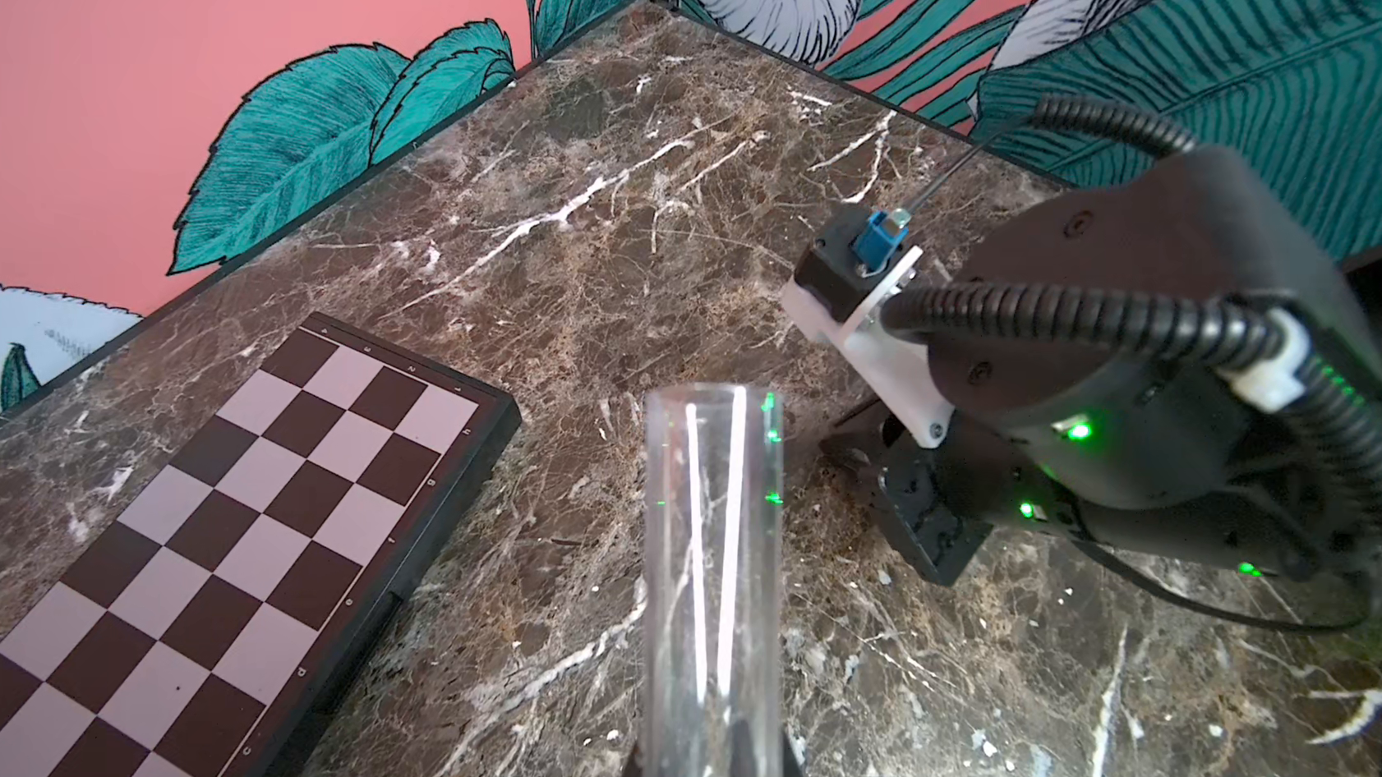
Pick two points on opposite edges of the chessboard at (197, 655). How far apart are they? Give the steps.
Actual span ≈ 14.6 cm
Edges: (66, 571), (320, 735)
Apparent span = sqrt((320 - 66)^2 + (735 - 571)^2) = 302 px
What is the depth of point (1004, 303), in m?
0.124
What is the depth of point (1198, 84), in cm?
43.6
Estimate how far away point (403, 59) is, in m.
0.465
